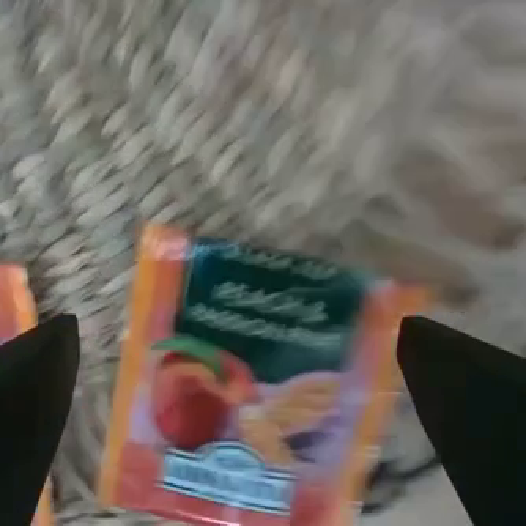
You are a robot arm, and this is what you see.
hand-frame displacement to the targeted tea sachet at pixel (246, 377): right: 0.002 metres, then down: 0.015 metres, then forward: 0.005 metres
